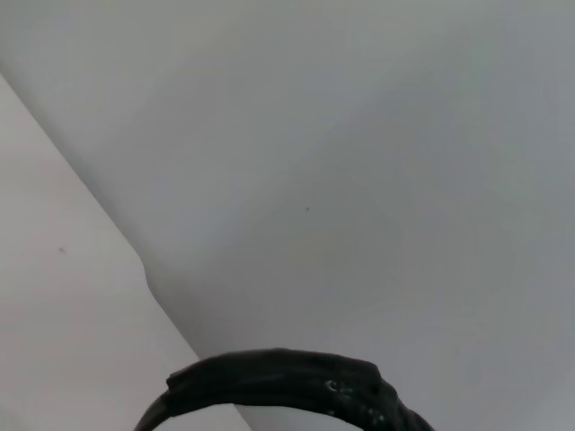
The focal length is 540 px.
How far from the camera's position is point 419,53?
0.467m

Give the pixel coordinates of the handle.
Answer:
(287, 382)

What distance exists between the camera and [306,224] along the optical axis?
48.8 cm

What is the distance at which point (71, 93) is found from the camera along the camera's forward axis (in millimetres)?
616

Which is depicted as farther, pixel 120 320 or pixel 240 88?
pixel 240 88

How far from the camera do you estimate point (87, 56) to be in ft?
2.011

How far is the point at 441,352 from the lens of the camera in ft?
1.413

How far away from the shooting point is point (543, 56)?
16.85 inches

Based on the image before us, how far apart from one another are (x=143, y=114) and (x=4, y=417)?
0.354 m

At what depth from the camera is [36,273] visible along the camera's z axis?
40.8 cm

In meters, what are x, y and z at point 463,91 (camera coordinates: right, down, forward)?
(0.139, -0.103, 0.449)

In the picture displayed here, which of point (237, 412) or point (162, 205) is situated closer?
point (237, 412)

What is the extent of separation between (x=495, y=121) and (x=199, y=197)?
0.277 meters

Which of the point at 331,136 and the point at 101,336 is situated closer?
the point at 101,336

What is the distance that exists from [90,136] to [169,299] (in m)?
0.208

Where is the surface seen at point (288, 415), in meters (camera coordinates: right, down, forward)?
(-0.004, 0.171, 0.471)

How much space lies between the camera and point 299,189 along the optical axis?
495 mm

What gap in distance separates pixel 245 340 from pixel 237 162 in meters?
0.168
